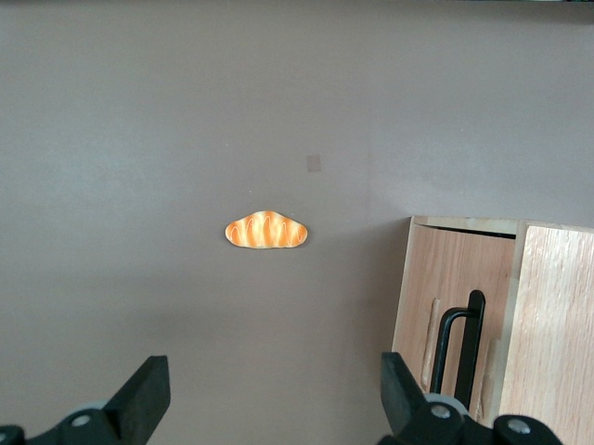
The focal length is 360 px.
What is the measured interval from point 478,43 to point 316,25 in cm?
28.0

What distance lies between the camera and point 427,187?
0.624m

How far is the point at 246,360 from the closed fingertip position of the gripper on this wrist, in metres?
0.514

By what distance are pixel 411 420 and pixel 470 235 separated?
339 mm

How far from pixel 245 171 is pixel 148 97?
0.693ft

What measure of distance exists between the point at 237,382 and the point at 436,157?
0.529 m

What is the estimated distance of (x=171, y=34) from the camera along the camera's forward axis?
2.019ft

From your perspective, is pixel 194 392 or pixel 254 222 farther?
pixel 194 392

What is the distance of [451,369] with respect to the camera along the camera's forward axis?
421 millimetres

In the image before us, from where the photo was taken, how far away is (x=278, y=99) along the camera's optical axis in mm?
619

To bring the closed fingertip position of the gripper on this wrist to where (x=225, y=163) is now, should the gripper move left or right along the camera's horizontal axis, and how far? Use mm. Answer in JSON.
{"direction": "left", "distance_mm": 116}

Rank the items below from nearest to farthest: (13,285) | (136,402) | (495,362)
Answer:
1. (136,402)
2. (495,362)
3. (13,285)

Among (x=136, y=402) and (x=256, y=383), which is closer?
(x=136, y=402)

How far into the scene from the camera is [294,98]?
619 millimetres

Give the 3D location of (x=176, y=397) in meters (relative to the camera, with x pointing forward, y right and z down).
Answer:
(0.641, -0.220, 0.304)

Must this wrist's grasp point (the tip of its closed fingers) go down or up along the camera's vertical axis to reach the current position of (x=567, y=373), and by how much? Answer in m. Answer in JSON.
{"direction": "down", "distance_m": 0.069}

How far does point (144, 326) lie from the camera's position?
0.636 metres

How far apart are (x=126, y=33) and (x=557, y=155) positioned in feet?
2.539

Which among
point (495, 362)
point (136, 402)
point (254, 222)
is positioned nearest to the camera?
point (136, 402)

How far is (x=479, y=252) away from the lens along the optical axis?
0.378m

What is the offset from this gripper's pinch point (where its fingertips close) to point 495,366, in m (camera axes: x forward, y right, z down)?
(0.158, 0.188, 0.073)

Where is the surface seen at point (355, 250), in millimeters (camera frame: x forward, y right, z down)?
(629, 96, 40)

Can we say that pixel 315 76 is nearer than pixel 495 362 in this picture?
No

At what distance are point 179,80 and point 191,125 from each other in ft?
0.265

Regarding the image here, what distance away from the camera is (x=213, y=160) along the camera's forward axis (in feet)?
2.047

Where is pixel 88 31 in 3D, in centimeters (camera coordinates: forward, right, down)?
(61.6, -36.3, -33.9)

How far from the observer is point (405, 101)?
618mm
